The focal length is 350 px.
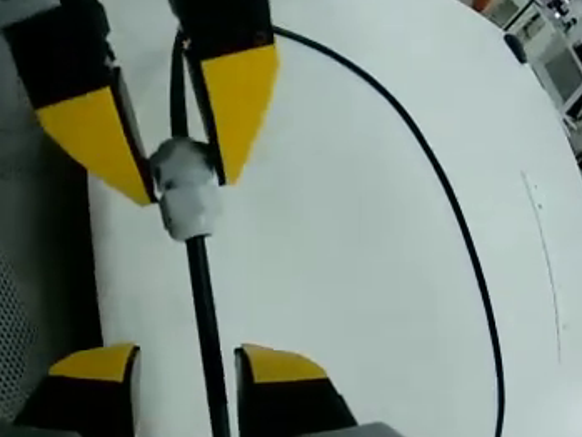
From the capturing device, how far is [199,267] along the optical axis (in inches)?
4.19

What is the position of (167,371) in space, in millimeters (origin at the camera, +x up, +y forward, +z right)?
(-81, 163, -60)

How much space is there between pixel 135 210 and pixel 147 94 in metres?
0.084

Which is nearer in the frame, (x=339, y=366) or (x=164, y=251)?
(x=164, y=251)

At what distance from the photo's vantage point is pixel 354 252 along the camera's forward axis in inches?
9.69

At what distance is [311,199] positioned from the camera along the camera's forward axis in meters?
0.242

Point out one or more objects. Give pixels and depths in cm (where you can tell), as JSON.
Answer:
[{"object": "cable", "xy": [205, 324]}, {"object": "gland", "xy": [185, 189], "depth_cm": 10.3}]

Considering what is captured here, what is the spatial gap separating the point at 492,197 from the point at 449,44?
284 millimetres

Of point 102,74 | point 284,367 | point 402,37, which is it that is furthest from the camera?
point 402,37

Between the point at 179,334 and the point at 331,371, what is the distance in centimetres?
9.9

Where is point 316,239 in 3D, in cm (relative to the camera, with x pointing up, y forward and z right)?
(-1.4, 23.3, 1.7)

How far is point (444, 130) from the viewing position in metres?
0.369

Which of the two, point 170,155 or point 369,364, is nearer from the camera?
point 170,155

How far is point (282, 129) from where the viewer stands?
0.827 ft

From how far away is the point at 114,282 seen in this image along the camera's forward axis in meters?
0.164

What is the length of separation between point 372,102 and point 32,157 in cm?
28.7

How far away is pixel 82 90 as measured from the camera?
68mm

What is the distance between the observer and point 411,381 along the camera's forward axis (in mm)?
238
